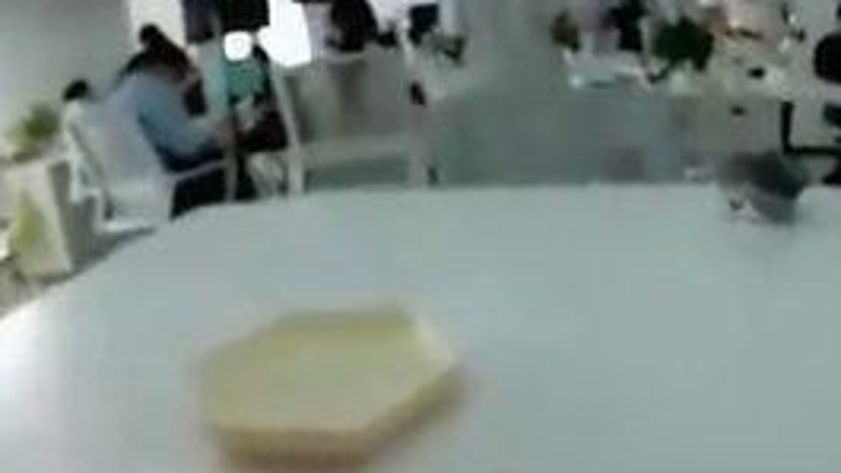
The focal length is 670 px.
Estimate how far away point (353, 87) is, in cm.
221.3
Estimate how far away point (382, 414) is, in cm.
42.7
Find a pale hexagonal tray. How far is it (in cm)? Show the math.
Position in the image: (315, 388)
Edges: (199, 396), (458, 379)
Size in pixels = sqrt((458 - 199)^2 + (396 - 379)^2) = 260 px
True size ≈ 19.9 cm
Distance = focal length * true size / size in pixels = 670 * 19.9 / 260 = 51.3 cm
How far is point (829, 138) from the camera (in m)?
3.678
